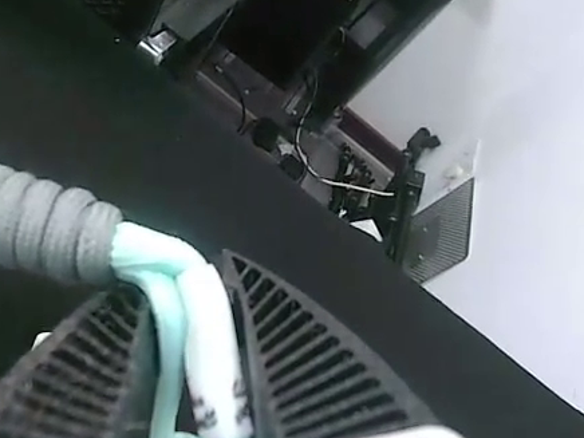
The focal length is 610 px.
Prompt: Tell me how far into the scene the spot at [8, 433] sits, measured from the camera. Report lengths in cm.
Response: 8.2 cm.

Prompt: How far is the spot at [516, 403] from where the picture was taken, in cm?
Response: 52.8 cm.

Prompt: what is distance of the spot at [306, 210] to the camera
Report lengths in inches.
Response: 20.2 in.

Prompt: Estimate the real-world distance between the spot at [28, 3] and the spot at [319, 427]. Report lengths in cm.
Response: 47.9 cm.

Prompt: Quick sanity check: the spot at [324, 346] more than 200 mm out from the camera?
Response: No.

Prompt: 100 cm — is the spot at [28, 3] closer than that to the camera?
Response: Yes.

